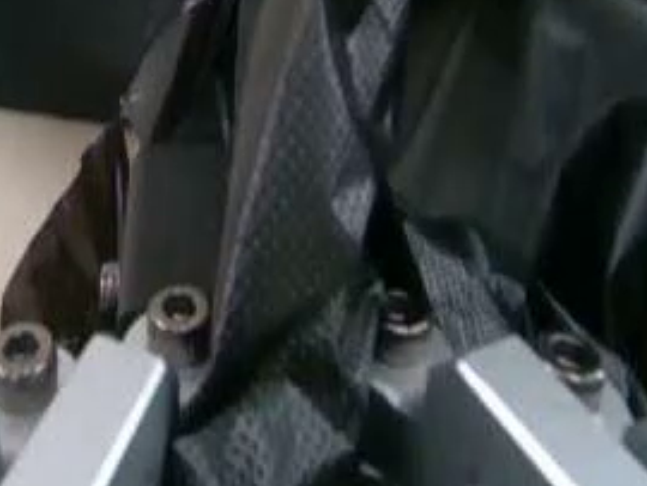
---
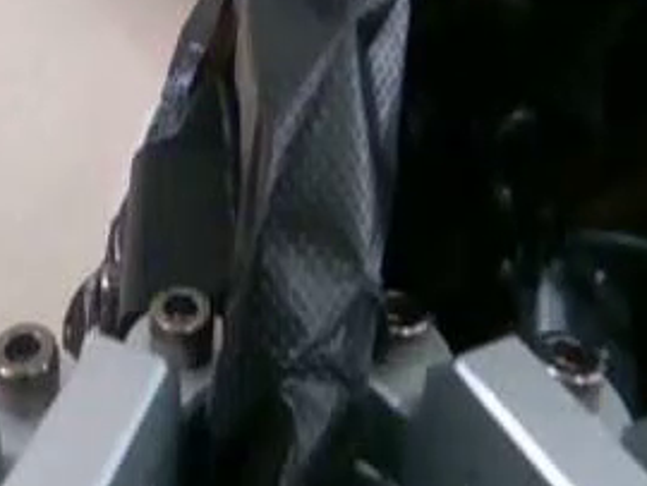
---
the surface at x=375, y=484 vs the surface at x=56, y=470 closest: The surface at x=56, y=470
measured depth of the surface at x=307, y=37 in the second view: 9.1 cm
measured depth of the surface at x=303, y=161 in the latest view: 8.9 cm
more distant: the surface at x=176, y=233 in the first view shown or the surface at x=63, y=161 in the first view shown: The surface at x=63, y=161 in the first view shown
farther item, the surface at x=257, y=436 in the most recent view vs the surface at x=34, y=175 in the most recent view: The surface at x=34, y=175 in the most recent view
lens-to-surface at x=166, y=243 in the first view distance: 10.9 cm
